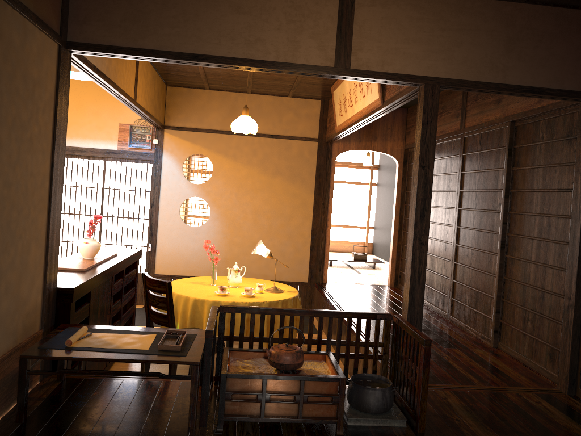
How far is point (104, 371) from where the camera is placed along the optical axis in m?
2.53

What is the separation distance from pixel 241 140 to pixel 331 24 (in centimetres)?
394

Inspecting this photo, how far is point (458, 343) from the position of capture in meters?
4.52

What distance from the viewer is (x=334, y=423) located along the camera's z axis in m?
2.58

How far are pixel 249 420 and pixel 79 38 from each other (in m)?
2.41

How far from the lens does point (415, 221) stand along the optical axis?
3280 mm

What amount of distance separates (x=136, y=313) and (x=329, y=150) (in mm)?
3408

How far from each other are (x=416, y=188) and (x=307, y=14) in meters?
1.32

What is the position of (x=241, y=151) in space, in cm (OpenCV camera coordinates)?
(-69, -73, 703)

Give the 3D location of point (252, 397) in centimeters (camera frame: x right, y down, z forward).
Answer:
(-20, 99, 257)

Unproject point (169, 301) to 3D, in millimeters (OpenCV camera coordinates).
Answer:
(-892, 727, 3721)

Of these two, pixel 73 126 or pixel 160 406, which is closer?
pixel 160 406

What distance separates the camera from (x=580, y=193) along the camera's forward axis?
3422 millimetres

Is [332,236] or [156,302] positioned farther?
[332,236]

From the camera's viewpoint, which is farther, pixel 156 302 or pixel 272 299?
pixel 272 299

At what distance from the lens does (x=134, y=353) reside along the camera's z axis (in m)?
2.62

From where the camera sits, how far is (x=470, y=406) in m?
3.09

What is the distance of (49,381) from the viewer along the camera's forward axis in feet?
9.87

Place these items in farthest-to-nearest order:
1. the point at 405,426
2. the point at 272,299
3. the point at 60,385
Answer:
the point at 272,299 → the point at 60,385 → the point at 405,426

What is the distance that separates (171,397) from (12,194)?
142cm

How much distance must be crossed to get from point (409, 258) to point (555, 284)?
1.27 m

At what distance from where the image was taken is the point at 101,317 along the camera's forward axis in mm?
3977

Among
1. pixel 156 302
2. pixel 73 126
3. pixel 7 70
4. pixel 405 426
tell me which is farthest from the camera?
pixel 73 126
